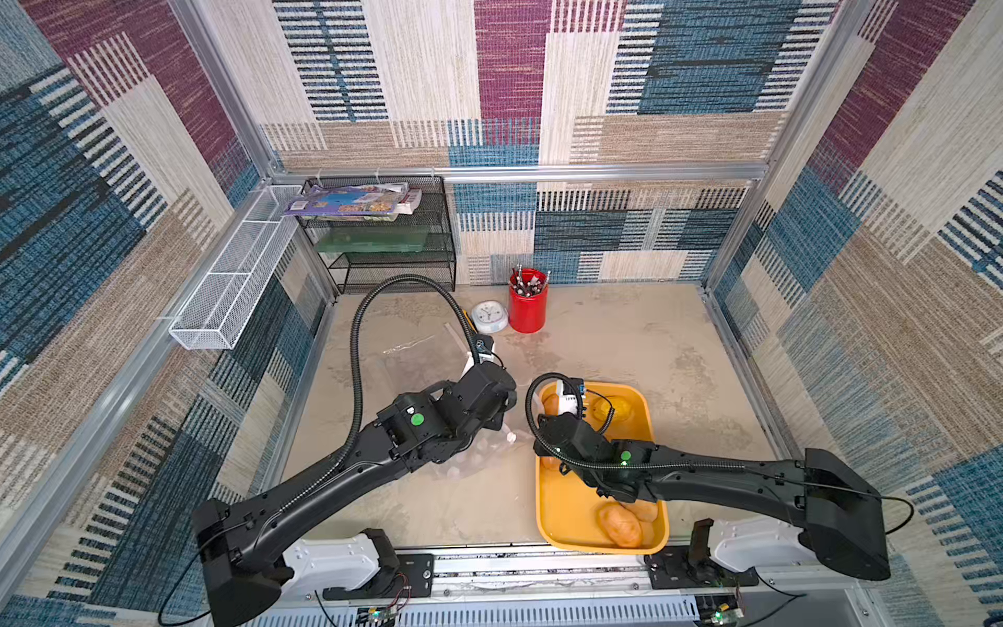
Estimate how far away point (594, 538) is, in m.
0.80
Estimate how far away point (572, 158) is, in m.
0.96
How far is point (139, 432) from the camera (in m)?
0.61
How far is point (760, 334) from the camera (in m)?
1.04
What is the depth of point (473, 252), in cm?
116.7
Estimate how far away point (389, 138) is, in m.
0.90
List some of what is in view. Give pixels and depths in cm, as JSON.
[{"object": "red ribbed pen cup", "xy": [527, 308], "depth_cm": 110.5}, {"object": "black wire shelf rack", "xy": [380, 234], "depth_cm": 105.8}, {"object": "green tray in rack", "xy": [352, 238], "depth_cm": 100.1}, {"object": "white round clock", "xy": [487, 317], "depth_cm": 111.6}, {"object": "colourful book on rack", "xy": [369, 201], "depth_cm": 83.3}]
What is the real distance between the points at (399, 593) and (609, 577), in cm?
39.4
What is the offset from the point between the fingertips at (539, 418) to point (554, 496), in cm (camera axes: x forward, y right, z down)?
2.3, 3.2, 16.9
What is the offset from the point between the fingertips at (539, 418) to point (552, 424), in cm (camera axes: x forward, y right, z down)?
-18.8, 0.4, -3.5
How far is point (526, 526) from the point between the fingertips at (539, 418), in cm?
21.8
